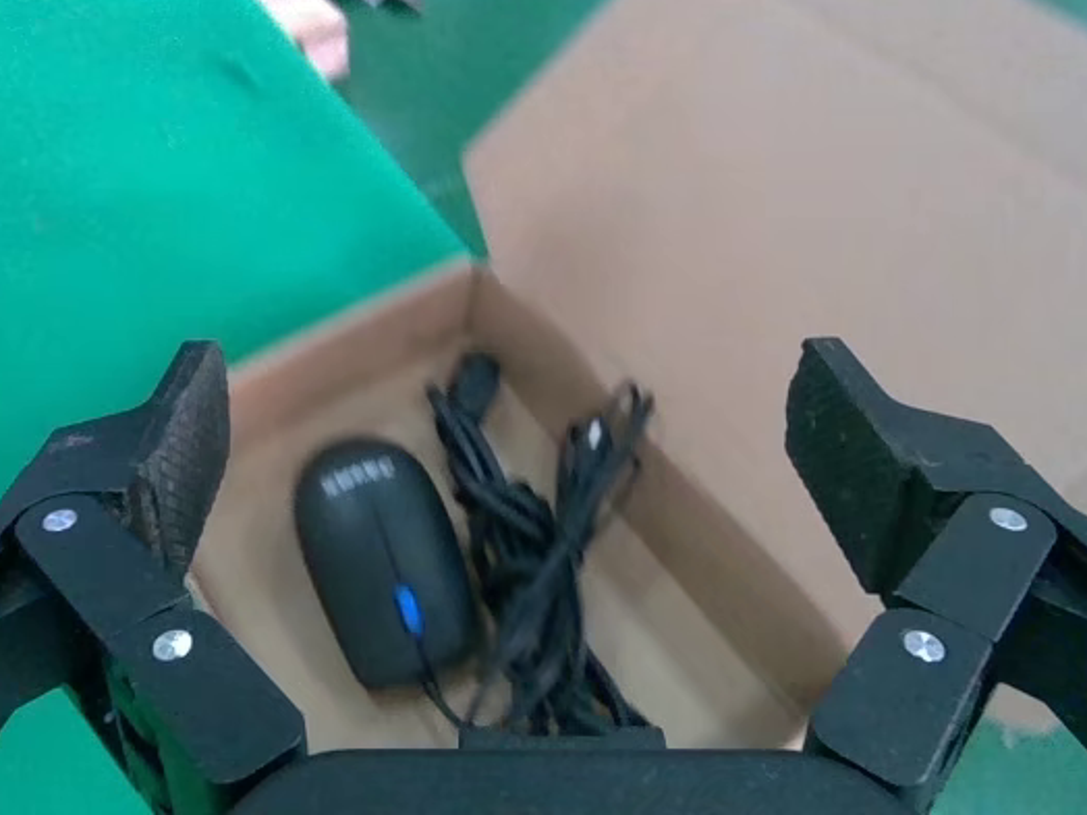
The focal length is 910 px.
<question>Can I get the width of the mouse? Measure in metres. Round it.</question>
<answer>0.06</answer>
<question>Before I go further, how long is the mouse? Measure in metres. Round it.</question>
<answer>0.10</answer>
